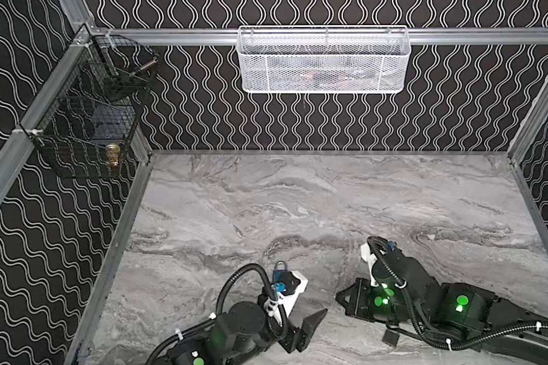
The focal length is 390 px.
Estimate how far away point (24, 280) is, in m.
0.748
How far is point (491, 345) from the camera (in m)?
0.500
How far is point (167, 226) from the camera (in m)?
1.053
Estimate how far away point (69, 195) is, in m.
0.886
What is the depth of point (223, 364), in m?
0.594
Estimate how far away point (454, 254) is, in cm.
100.3
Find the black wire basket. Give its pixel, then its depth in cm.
(98, 95), 101.2 cm
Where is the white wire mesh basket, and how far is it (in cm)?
(297, 53), 60.5 cm
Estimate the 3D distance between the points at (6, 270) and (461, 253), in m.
0.986
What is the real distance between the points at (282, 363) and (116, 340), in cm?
37.7
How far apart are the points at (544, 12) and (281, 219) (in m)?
0.820
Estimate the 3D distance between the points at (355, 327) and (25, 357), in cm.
66.5
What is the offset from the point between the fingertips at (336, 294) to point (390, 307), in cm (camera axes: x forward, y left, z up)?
-13.0, -7.6, 1.4
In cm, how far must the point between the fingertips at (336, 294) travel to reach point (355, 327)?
18.2
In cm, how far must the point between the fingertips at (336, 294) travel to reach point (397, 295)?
20.8
